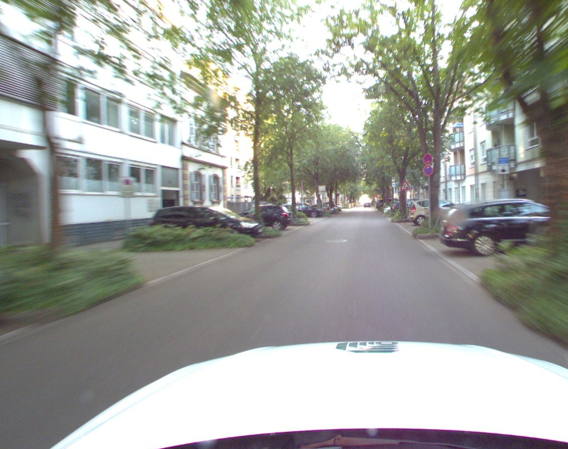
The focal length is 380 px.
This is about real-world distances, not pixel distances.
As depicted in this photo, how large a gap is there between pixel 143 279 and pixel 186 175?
17375 mm

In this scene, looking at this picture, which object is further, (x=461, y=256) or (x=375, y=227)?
(x=375, y=227)

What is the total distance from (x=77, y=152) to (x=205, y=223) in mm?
5459

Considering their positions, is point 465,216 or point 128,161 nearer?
point 465,216

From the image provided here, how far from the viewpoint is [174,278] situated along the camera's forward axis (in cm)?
874

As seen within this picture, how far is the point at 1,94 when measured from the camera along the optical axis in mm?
12106

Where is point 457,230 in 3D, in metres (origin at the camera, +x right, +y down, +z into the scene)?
(4.62, 0.19, 9.43)

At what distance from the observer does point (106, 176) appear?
18.5 metres

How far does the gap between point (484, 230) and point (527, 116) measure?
5159 millimetres

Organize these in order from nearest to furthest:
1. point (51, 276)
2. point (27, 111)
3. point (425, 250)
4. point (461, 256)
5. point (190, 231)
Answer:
point (51, 276) < point (461, 256) < point (425, 250) < point (27, 111) < point (190, 231)

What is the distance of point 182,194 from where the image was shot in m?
24.9

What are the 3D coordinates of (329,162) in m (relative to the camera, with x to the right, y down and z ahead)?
(5.43, -7.08, 43.30)

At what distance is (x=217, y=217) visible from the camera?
1663cm

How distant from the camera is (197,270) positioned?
31.1 feet

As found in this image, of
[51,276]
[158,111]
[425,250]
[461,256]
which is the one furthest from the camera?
[158,111]

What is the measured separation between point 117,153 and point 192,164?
7417 millimetres

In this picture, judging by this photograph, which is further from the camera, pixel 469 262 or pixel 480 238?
pixel 480 238

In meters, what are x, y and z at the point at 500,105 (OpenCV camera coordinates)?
(3.34, -1.81, 5.22)

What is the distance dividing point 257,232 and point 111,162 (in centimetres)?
781

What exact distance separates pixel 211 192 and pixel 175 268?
19.0 m

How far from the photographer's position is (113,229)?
18.8 m

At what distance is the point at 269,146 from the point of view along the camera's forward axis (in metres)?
27.5

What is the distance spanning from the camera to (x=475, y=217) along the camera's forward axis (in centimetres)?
928
